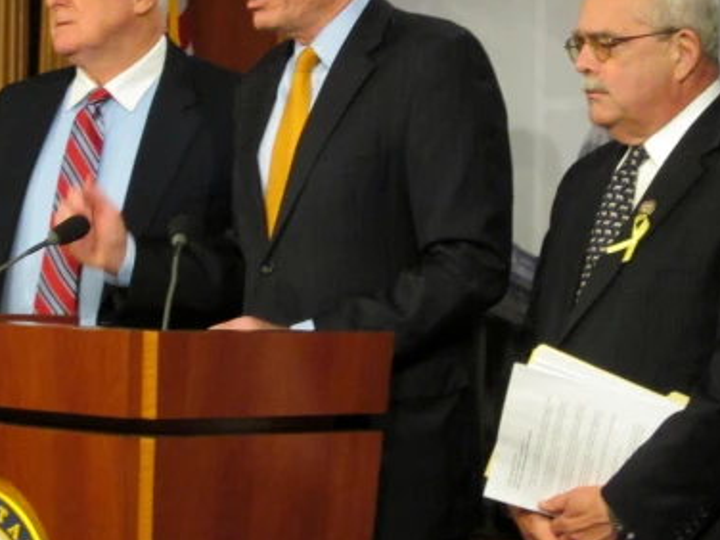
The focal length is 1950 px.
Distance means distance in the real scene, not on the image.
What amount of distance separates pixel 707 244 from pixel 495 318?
1883 mm

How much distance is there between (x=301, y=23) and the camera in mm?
3196

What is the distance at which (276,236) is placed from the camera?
3066 millimetres

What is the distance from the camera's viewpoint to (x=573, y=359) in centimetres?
280

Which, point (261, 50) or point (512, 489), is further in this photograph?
point (261, 50)

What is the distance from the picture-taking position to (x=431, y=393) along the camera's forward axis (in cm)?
299

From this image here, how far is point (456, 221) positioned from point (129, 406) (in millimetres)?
831

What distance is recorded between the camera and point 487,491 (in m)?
2.89

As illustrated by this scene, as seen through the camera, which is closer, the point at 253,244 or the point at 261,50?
the point at 253,244

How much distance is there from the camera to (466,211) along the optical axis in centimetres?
297

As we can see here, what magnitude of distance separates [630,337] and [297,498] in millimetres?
625

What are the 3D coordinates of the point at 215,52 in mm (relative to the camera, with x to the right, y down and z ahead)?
(-392, -589, 5268)

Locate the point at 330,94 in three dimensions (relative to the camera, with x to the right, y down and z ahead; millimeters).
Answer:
(-47, -279, 3098)

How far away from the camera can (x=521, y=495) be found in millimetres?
2846

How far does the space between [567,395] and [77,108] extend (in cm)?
132

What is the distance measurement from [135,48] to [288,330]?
55.9 inches

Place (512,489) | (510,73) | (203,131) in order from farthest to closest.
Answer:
1. (510,73)
2. (203,131)
3. (512,489)

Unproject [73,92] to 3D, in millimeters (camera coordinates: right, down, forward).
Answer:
(-551, -341, 3735)

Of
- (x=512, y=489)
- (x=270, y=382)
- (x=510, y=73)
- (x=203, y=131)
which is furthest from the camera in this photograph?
(x=510, y=73)

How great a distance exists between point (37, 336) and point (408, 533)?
2.67ft

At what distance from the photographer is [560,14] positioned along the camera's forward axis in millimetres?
4646

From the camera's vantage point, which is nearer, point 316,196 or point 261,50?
point 316,196

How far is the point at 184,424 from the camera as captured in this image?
233cm
